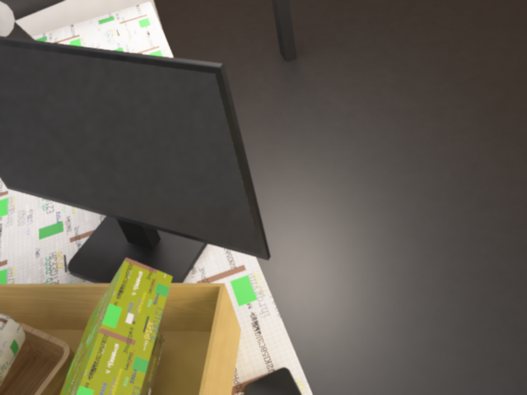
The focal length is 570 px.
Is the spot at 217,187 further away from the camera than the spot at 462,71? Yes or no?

no

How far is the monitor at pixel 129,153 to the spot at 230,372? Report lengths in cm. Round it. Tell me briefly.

Around 33 centimeters, point to point.

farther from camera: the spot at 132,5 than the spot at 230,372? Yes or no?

yes

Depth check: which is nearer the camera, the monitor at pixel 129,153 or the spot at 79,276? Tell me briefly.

The nearer one is the monitor at pixel 129,153.

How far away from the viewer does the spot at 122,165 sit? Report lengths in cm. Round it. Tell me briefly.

It's 82 centimeters away.

